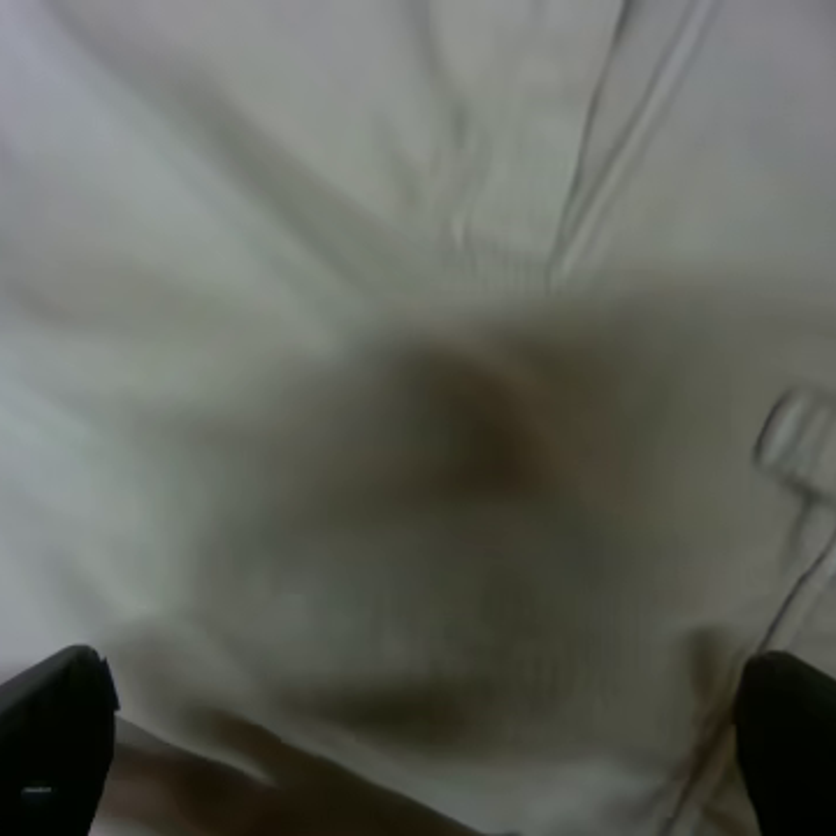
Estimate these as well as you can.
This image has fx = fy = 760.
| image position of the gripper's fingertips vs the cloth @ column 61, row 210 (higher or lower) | Lower |
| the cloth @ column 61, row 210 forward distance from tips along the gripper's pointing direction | 8.3 cm |
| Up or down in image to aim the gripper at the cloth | Up |
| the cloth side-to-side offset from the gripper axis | Left by 7.4 cm |
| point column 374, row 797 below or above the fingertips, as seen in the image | Below |
